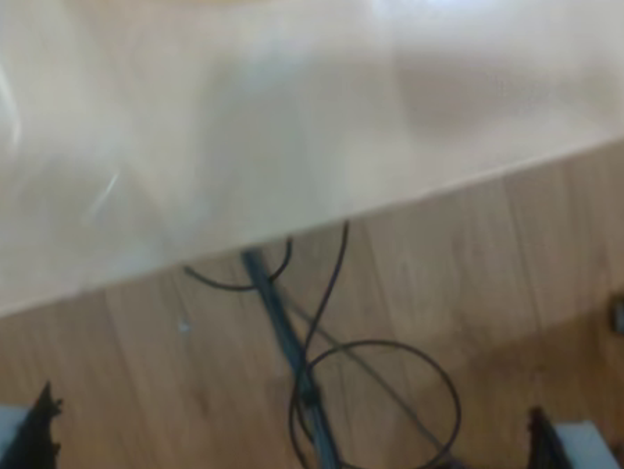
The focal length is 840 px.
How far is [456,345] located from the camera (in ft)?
4.341

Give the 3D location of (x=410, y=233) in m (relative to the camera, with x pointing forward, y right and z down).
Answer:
(1.282, 0.149, -0.002)

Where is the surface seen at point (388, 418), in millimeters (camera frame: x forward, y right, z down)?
(1362, 122, 293)

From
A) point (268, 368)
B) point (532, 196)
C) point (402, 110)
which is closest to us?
point (402, 110)

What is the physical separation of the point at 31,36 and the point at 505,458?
1.166m

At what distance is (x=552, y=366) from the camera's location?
52.07 inches

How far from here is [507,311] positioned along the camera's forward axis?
1.304 m

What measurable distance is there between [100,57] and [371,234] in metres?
0.927

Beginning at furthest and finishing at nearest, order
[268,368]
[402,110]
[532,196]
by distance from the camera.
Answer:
1. [268,368]
2. [532,196]
3. [402,110]

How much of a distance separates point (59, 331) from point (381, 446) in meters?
0.545

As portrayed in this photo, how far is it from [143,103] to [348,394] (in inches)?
40.50

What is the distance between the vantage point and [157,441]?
139.2 centimetres

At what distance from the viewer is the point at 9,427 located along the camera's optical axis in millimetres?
112

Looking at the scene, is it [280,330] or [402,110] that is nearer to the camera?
[402,110]

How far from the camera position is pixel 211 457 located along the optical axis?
1396mm

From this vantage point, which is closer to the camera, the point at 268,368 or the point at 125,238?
the point at 125,238

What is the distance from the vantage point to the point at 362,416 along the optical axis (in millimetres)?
1365

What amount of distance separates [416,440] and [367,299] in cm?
24.8

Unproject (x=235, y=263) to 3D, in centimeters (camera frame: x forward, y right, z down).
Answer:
(129.8, -11.7, 4.5)

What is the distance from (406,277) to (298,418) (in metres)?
0.293

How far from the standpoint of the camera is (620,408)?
1336 mm

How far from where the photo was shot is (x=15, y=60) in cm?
38.4
